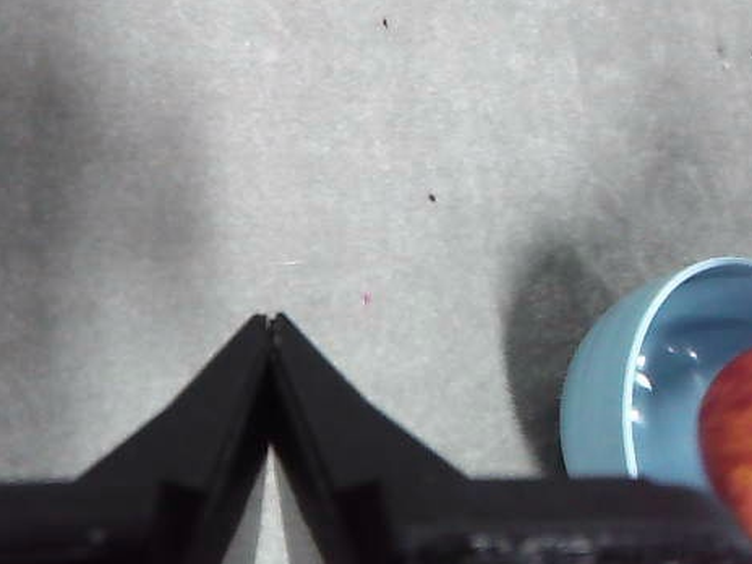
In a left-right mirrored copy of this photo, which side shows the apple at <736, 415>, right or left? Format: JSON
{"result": "left"}
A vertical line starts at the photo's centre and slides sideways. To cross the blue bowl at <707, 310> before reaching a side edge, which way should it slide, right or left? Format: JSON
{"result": "right"}
